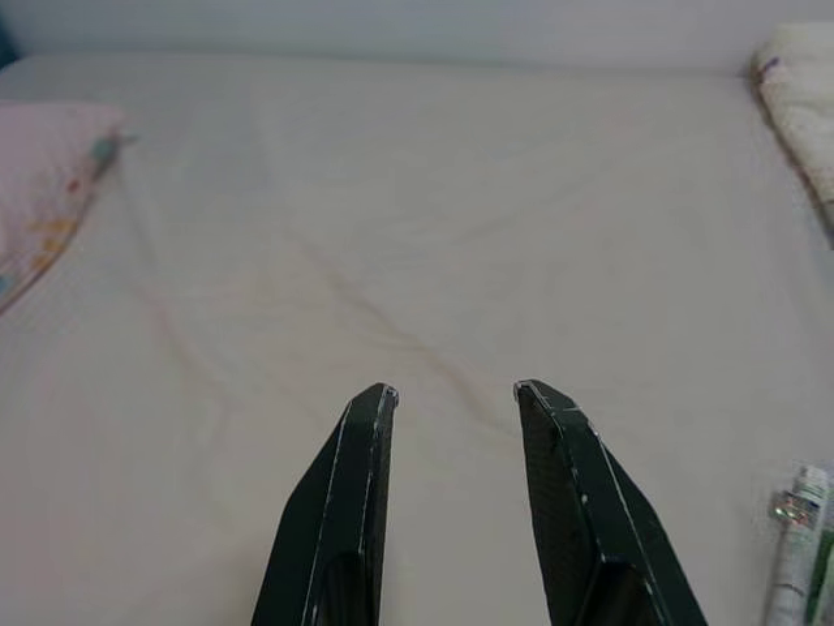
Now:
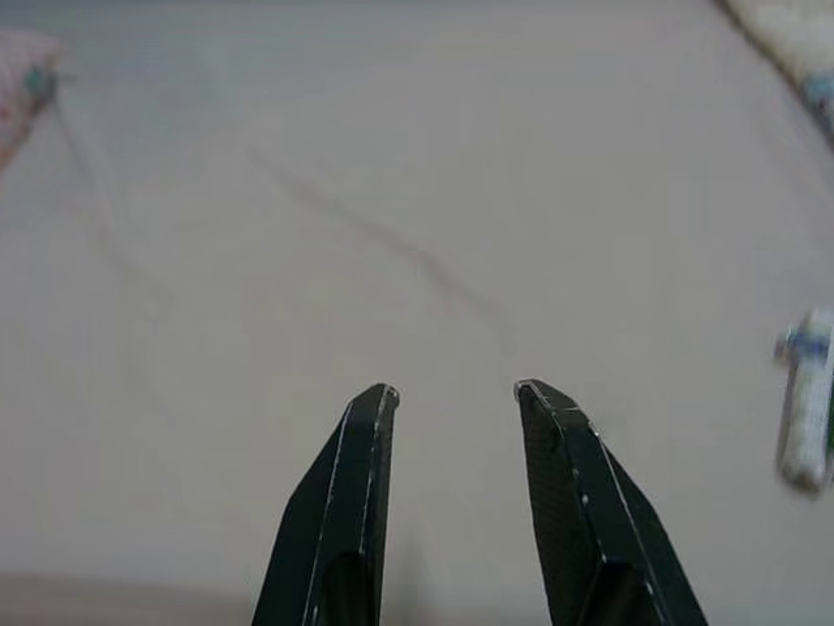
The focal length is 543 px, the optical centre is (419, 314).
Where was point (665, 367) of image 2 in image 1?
[666, 516]
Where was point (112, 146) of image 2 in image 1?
[170, 221]
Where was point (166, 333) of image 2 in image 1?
[222, 437]
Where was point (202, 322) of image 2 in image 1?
[254, 429]
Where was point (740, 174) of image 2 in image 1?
[755, 305]
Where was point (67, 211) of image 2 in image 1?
[130, 293]
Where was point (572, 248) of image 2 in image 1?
[592, 377]
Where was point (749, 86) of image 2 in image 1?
[773, 201]
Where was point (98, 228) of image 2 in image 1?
[159, 315]
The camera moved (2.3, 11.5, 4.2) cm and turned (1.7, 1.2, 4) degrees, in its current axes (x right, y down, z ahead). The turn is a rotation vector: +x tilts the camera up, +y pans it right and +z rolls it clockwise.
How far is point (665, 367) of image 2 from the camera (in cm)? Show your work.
Match in image 1: (666, 516)
Lens distortion: small
With the camera's turn undone = (666, 516) rotated by (-1.7, -1.2, -4) degrees = (669, 515)
Shift in y = 515 − 367 = 148 px
Pixels from centre = 515 − 314 = 201 px
Depth = (focal length × move down − pixels from centre × move ahead) / shift = (543 × 11.5 − 201 × 4.2) / 148 = (6244.5 − 844.2) / 148 = 5400.3 / 148 = 36.5 cm
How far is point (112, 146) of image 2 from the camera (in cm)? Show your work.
Match in image 1: (170, 221)
Lens distortion: small
With the camera's turn undone = (170, 221) rotated by (-1.7, -1.2, -4) degrees = (152, 255)
Shift in y = 255 − 146 = 109 px
Pixels from centre = 255 − 314 = -59 px
Depth = (focal length × move down − pixels from centre × move ahead) / shift = (543 × 11.5 − (-59) × 4.2) / 109 = (6244.5 − (-247.8)) / 109 = 6492.3 / 109 = 59.6 cm
